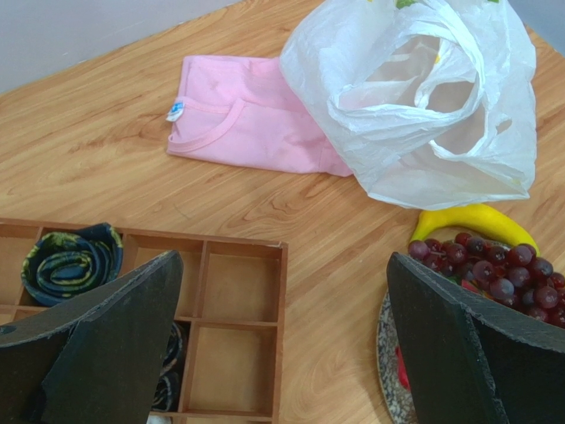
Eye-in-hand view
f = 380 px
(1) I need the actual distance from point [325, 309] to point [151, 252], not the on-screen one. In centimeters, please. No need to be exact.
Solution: 21 cm
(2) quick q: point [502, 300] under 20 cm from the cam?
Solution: no
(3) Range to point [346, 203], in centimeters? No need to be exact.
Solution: 50 cm
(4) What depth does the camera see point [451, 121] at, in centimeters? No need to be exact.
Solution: 33 cm
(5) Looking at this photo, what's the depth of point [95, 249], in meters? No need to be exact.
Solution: 0.38 m
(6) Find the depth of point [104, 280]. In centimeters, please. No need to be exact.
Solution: 38 cm
